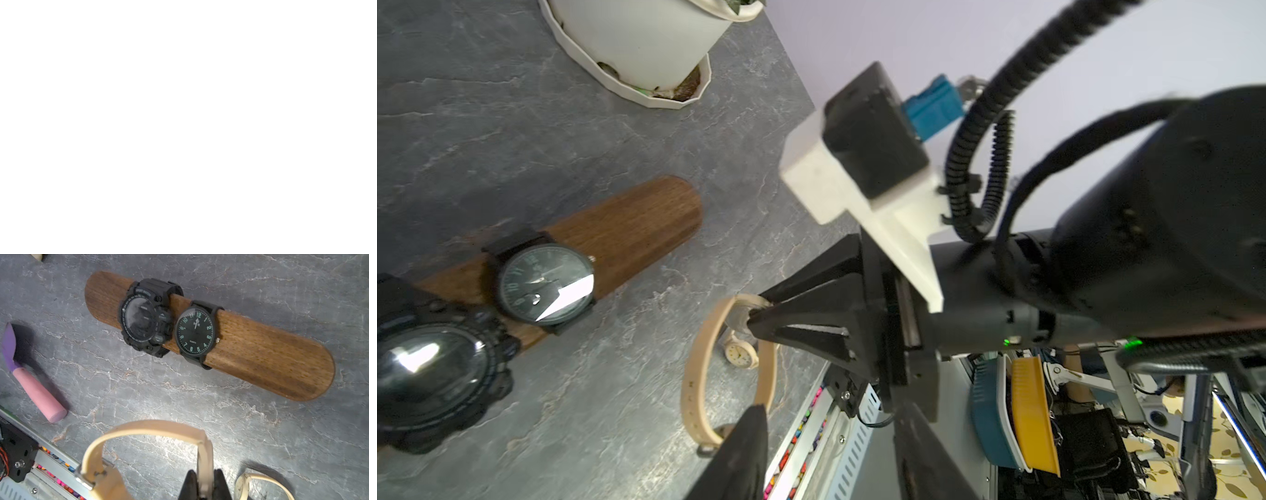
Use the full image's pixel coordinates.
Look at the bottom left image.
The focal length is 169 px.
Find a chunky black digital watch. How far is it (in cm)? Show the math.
Location: (141, 322)
Edges: (119, 307), (172, 321)
Span in pixels = √((172 - 119)² + (321 - 307)²) = 55 px
Real span ≈ 5.2 cm
Distance from the camera = focal length × real span / span in pixels = 169 × 5.2 / 55 = 16.0 cm
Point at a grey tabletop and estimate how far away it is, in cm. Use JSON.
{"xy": [351, 447], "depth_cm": 20.4}
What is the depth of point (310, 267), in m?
0.219
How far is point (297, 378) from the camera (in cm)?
14.0
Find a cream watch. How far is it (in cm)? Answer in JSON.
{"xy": [240, 489], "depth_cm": 20.7}
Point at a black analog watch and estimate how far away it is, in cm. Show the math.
Location: (195, 334)
Edges: (175, 327), (218, 339)
Span in pixels = √((218 - 175)² + (339 - 327)²) = 45 px
Real span ≈ 4.0 cm
Distance from the camera = focal length × real span / span in pixels = 169 × 4.0 / 45 = 15.0 cm
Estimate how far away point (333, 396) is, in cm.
20.9
